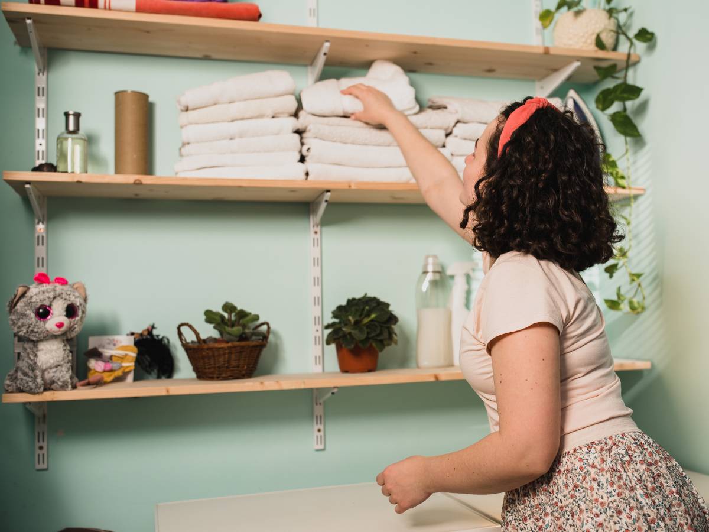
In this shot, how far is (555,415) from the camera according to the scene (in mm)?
870

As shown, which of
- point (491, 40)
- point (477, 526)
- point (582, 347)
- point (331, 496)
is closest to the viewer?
point (582, 347)

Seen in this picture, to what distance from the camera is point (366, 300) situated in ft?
5.59

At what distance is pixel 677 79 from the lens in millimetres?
1751

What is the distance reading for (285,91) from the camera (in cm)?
166

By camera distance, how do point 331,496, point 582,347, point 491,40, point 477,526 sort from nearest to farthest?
point 582,347
point 477,526
point 331,496
point 491,40

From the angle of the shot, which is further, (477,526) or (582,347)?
(477,526)

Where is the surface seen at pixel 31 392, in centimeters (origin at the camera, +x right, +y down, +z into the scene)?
(-68, 27, 141)

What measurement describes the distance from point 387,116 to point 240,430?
0.89m

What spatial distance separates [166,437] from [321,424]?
403 millimetres

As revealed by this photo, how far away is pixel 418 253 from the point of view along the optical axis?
6.32ft

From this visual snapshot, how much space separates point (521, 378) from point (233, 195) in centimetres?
104

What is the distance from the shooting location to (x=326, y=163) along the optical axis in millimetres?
1688

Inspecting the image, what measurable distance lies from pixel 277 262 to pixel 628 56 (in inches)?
44.1

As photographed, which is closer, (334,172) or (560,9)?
(334,172)

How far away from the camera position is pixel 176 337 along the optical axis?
5.65 ft

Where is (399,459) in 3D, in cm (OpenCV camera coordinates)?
(12, 53, 185)

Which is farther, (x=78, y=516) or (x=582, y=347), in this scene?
(x=78, y=516)

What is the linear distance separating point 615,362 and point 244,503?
3.37 feet

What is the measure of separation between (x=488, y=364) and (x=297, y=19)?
1.24 meters

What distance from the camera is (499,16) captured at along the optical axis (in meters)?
2.01

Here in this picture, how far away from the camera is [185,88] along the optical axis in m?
1.78

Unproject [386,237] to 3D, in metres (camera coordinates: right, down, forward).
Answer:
(0.09, -0.08, 1.90)
